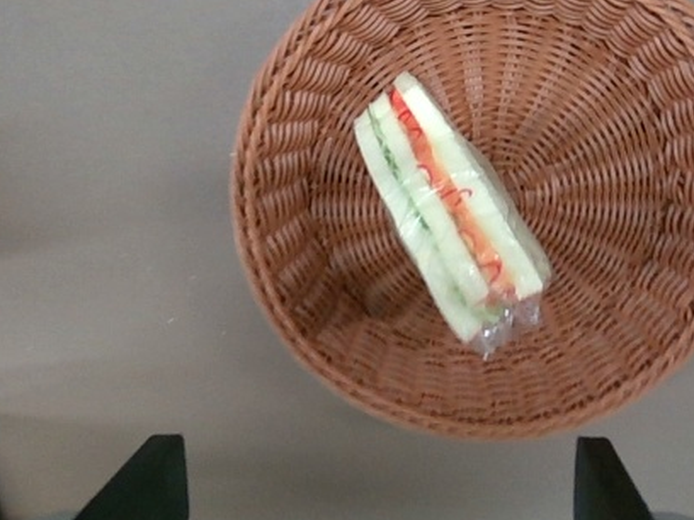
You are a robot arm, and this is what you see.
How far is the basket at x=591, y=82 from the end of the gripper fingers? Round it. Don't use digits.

Twenty-eight centimetres.

